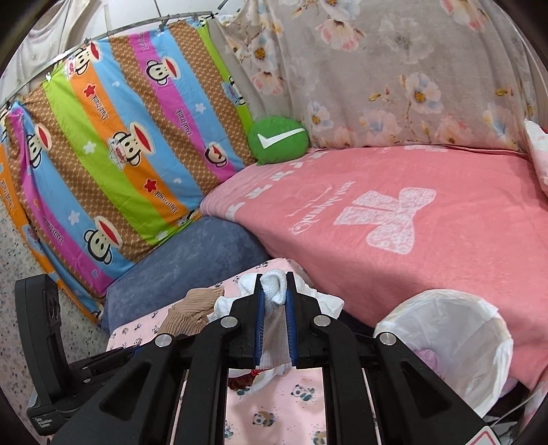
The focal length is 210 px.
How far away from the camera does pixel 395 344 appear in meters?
0.06

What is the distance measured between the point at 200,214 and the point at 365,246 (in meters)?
0.92

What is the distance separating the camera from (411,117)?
64.8cm

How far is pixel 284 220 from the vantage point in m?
0.61

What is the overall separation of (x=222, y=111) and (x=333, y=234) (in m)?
0.96

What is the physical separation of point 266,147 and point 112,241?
3.152 ft

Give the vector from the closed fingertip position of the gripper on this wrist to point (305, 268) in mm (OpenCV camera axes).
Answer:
(84, 72, 462)

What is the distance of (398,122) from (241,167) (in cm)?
87.4

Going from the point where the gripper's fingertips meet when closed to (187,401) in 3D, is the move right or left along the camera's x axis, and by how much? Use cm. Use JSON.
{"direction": "left", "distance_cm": 2.5}

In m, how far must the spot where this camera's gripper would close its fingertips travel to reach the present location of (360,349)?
0.07

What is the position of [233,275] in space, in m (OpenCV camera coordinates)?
(-0.165, 0.173, 0.804)

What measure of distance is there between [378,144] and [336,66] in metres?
0.42

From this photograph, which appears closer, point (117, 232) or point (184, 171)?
point (117, 232)

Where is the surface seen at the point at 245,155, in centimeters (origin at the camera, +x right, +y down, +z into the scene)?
(-17.8, -44.5, 120.0)

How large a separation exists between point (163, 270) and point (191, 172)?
0.51 metres

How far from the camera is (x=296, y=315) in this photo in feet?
0.28

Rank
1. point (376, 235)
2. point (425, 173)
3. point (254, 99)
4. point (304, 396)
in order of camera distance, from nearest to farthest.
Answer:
point (304, 396), point (376, 235), point (425, 173), point (254, 99)

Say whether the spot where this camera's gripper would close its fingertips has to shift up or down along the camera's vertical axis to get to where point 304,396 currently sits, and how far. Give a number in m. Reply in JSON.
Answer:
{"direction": "down", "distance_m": 0.214}

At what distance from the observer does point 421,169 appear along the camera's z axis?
1.825ft

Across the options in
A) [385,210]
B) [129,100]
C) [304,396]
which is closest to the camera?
[304,396]

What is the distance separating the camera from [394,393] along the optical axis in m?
0.04

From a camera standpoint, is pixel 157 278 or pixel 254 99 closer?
pixel 157 278

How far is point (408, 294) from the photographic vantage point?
0.33 metres

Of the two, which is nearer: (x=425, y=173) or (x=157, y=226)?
(x=425, y=173)

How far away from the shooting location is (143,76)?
2.177 ft

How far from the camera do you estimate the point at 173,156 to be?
89.7 cm

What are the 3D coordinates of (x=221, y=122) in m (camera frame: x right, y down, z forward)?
(-0.299, -0.598, 1.036)
